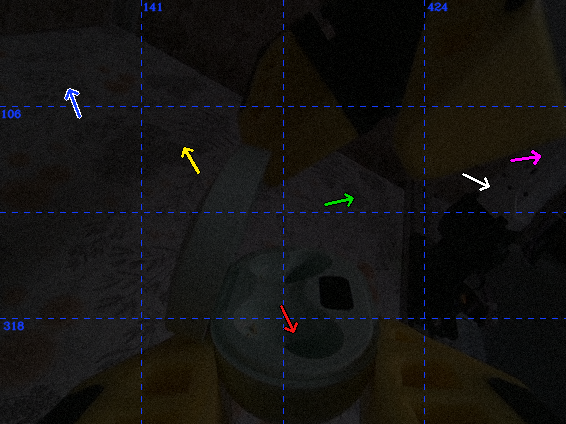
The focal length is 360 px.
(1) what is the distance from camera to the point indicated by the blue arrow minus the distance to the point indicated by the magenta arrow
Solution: Close to 0.116 meters.
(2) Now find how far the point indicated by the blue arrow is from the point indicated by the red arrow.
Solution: Somewhere around 0.572 meters.
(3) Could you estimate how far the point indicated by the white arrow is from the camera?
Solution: Roughly 0.439 meters from the viewpoint.
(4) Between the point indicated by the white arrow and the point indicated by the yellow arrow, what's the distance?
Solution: Close to 0.420 meters.
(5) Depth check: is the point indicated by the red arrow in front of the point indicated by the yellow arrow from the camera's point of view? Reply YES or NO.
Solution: YES
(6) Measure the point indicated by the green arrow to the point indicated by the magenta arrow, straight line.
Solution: Looks like 0.286 meters.
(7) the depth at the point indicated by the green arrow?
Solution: Maybe 0.624 meters.
